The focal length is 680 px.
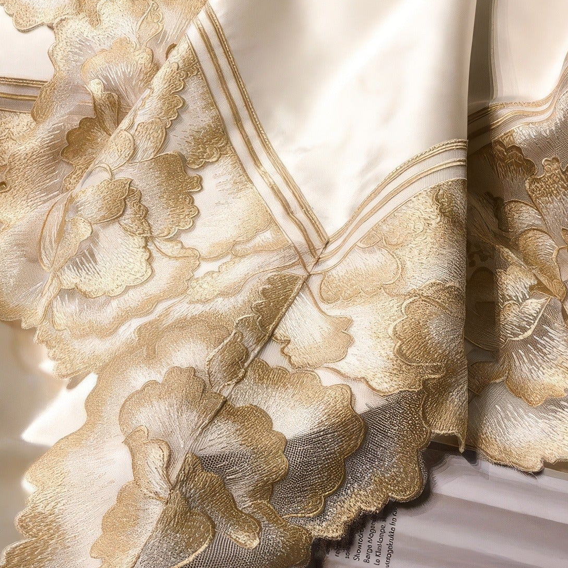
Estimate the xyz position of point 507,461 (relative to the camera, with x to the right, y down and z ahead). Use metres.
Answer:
(0.14, 0.11, 0.43)

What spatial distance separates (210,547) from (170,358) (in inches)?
4.7

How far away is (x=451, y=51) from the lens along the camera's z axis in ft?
1.67

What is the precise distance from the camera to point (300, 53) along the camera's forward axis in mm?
554

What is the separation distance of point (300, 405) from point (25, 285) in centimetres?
26

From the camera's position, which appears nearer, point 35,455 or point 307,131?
point 35,455

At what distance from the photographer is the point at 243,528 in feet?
1.27

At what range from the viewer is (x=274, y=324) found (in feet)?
1.49

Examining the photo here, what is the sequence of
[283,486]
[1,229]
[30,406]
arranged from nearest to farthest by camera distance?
1. [283,486]
2. [30,406]
3. [1,229]

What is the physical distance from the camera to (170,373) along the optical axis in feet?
1.42

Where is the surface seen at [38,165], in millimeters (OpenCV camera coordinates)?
(-224, -109, 613)

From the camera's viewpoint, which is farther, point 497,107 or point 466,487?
point 497,107

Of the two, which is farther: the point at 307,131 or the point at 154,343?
the point at 307,131

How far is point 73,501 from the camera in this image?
1.34 feet

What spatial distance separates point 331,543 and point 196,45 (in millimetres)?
386

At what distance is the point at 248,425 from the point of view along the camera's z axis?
16.2 inches

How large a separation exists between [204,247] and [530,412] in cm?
25

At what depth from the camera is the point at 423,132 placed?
490 mm

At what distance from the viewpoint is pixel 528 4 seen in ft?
1.87

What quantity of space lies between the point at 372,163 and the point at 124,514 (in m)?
0.29

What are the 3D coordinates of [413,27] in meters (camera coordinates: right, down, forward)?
(0.10, -0.20, 0.53)

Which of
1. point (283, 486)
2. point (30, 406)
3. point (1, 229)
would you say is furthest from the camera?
point (1, 229)

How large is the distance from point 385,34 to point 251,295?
9.7 inches
